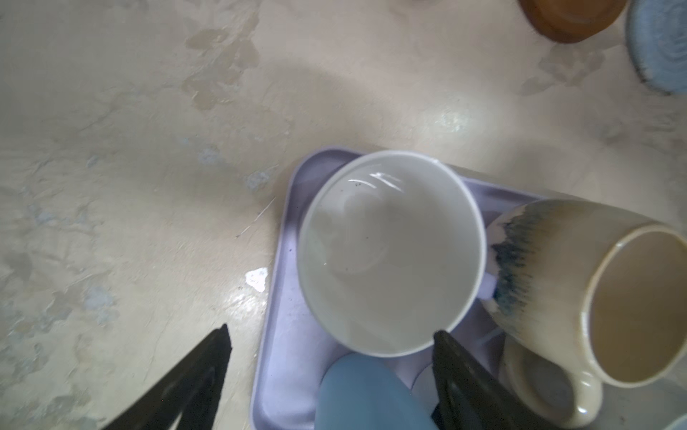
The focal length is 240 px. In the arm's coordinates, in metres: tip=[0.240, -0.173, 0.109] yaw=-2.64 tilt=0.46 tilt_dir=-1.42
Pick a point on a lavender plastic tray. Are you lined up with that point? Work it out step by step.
Lavender plastic tray: at (299, 351)
Spot straight below the gripper: (324, 334)
Offset right in the image ≈ -0.006 m
Offset up in the image ≈ -0.058 m
Image right, in the arm's axes = (cos(yaw), sin(yaw)) = (cos(-2.64), sin(-2.64)) = (-0.877, -0.481)
Image up, in the arm's axes = (-sin(yaw), cos(yaw)) = (0.481, -0.877)
Move = offset right × image right + offset up × image up = -0.006 × (-0.877, -0.481) + (-0.058) × (0.481, -0.877) = (-0.023, 0.054) m
New position = tip + move = (0.240, -0.173) + (-0.023, 0.054) = (0.217, -0.119) m
Length of the move = √((-0.023)² + 0.054²) = 0.059 m
Lined up (within 0.02 m)? 0.059 ≥ 0.02, so no
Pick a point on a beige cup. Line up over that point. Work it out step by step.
Beige cup: at (588, 264)
Spot straight below the gripper: (324, 334)
Offset right in the image ≈ 0.134 m
Offset up in the image ≈ 0.022 m
Image right, in the arm's axes = (cos(yaw), sin(yaw)) = (cos(-2.64), sin(-2.64)) = (-0.877, -0.481)
Image up, in the arm's axes = (-sin(yaw), cos(yaw)) = (0.481, -0.877)
Move = offset right × image right + offset up × image up = 0.134 × (-0.877, -0.481) + 0.022 × (0.481, -0.877) = (-0.107, -0.084) m
New position = tip + move = (0.240, -0.173) + (-0.107, -0.084) = (0.133, -0.257) m
Length of the move = √((-0.107)² + (-0.084)²) = 0.136 m
Lined up before moving (within 0.02 m)? 0.136 ≥ 0.02, so no
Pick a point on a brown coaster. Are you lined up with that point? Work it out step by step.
Brown coaster: at (566, 20)
Spot straight below the gripper: (324, 334)
Offset right in the image ≈ 0.216 m
Offset up in the image ≈ 0.193 m
Image right, in the arm's axes = (cos(yaw), sin(yaw)) = (cos(-2.64), sin(-2.64)) = (-0.877, -0.481)
Image up, in the arm's axes = (-sin(yaw), cos(yaw)) = (0.481, -0.877)
Move = offset right × image right + offset up × image up = 0.216 × (-0.877, -0.481) + 0.193 × (0.481, -0.877) = (-0.097, -0.273) m
New position = tip + move = (0.240, -0.173) + (-0.097, -0.273) = (0.143, -0.446) m
Length of the move = √((-0.097)² + (-0.273)²) = 0.290 m
Lined up (within 0.02 m)? 0.290 ≥ 0.02, so no
